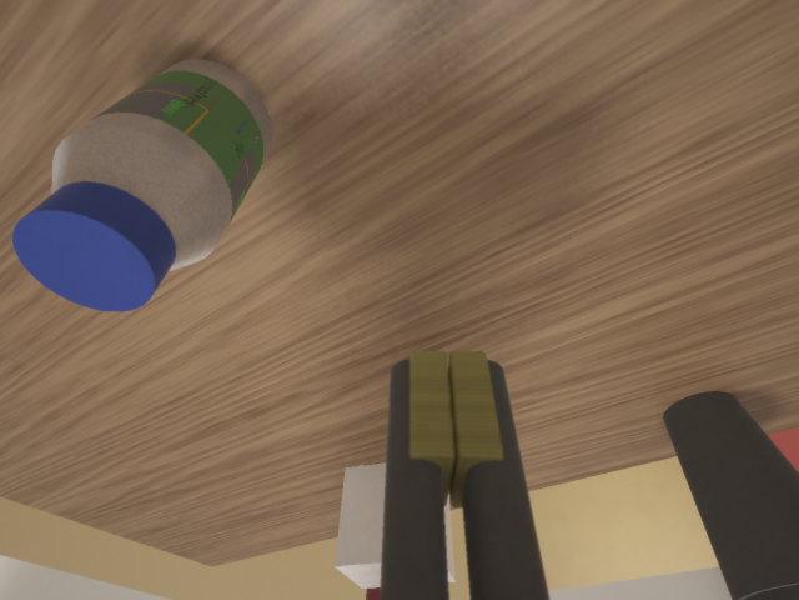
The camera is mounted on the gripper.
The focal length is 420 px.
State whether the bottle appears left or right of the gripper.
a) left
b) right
a) left
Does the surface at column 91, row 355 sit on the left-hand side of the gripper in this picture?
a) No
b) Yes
b) Yes
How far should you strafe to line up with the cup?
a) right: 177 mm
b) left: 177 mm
a) right: 177 mm
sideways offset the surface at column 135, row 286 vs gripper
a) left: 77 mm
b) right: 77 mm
a) left: 77 mm
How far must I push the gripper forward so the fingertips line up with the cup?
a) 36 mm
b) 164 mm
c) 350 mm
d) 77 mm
a) 36 mm
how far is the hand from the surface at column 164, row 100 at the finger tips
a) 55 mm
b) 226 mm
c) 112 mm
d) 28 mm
c) 112 mm
